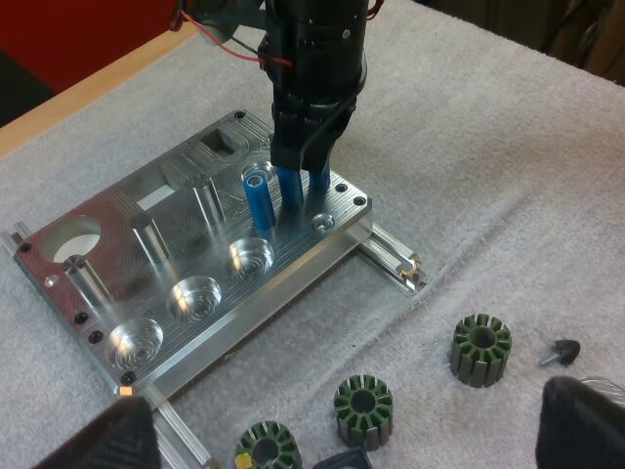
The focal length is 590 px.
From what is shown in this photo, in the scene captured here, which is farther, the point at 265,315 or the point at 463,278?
the point at 463,278

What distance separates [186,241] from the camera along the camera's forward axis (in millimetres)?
472

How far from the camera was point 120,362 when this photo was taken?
410 millimetres

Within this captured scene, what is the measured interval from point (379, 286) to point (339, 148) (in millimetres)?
174

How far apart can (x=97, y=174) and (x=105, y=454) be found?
57.6 centimetres

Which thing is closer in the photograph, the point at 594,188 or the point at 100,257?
the point at 100,257

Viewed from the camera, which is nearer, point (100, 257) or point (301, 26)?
point (301, 26)

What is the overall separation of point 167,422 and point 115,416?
35.5 centimetres

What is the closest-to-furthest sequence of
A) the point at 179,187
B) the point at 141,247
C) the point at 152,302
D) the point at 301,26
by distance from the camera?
1. the point at 301,26
2. the point at 152,302
3. the point at 141,247
4. the point at 179,187

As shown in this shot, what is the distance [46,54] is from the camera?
0.975 meters

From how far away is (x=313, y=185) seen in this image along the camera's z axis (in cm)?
49.1

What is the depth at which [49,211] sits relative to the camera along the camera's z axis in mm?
583

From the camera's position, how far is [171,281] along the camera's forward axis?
449 mm

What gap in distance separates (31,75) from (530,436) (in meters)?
0.934

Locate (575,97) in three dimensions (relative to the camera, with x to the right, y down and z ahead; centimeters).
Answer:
(25.9, -15.3, 61.8)

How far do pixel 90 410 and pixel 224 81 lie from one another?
0.397 m

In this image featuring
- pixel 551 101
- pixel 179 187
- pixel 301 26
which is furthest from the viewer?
pixel 551 101

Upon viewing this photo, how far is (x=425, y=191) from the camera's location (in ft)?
1.831

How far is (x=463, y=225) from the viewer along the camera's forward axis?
0.529 metres

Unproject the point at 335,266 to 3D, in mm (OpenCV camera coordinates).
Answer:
(9, 18, 512)

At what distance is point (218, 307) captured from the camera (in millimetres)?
433

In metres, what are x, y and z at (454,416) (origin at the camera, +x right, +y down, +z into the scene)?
(0.092, 0.121, 0.423)

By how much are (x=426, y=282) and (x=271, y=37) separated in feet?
0.769
